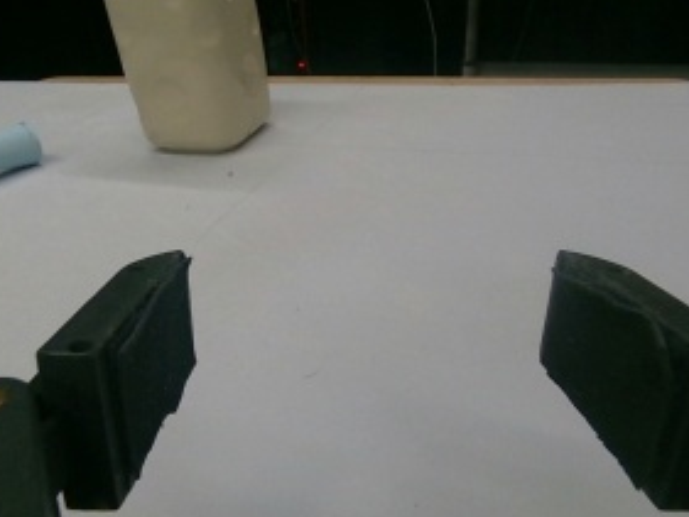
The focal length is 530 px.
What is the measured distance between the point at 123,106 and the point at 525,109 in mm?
366

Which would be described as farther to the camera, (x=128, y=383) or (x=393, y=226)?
(x=393, y=226)

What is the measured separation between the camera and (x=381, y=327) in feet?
0.693

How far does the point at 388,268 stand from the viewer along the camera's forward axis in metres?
0.244

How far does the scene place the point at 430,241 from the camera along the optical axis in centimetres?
26.0

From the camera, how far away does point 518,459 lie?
15.8 cm

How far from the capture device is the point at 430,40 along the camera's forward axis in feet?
5.488

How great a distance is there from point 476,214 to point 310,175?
11.1cm

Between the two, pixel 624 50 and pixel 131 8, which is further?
pixel 624 50

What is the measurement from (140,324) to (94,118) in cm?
47.9

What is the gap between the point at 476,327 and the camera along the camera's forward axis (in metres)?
0.207

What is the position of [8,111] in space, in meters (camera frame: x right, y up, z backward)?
(-0.344, 0.151, -0.534)

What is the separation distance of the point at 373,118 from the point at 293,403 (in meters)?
0.283

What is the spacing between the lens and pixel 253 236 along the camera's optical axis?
27.7 cm

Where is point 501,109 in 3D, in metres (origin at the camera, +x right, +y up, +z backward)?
(0.118, 0.112, -0.408)

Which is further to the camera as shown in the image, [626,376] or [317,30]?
[317,30]

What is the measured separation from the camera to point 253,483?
156mm
